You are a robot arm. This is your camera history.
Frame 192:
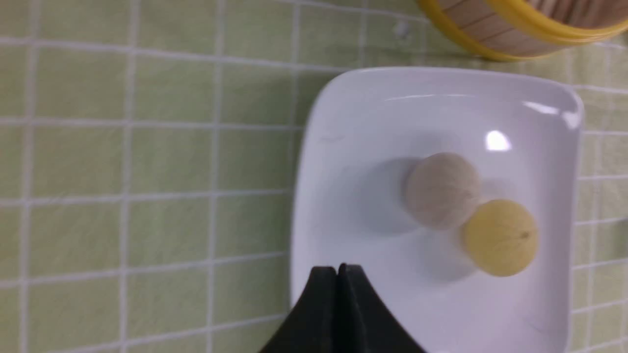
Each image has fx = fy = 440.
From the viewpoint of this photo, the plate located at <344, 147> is thirty centimetres away.
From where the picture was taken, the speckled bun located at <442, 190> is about twenty-nine centimetres away.
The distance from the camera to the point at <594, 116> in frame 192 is thirty-nine centimetres.
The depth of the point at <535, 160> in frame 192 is thirty-six centimetres.
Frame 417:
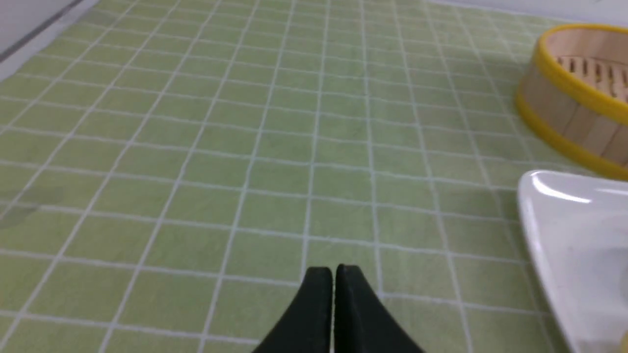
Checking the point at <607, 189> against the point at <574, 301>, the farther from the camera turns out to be the point at <607, 189>.
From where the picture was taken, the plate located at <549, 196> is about thirty-three centimetres away.
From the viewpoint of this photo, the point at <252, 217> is thirty centimetres away.
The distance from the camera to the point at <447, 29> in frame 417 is sixty-two centimetres.
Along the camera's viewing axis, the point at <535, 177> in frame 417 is thirty-three centimetres out.
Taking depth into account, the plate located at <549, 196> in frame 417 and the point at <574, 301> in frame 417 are nine centimetres apart.
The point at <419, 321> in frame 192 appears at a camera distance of thirty-two centimetres.
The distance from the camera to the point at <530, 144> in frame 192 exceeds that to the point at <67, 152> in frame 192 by twelve centimetres.
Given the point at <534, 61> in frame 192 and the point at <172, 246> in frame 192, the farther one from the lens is the point at <534, 61> in frame 192.
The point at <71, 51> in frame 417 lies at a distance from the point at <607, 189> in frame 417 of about fifty centimetres.
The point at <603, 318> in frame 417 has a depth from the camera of twenty-six centimetres.
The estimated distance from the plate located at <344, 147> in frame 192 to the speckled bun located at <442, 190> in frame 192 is seven centimetres.
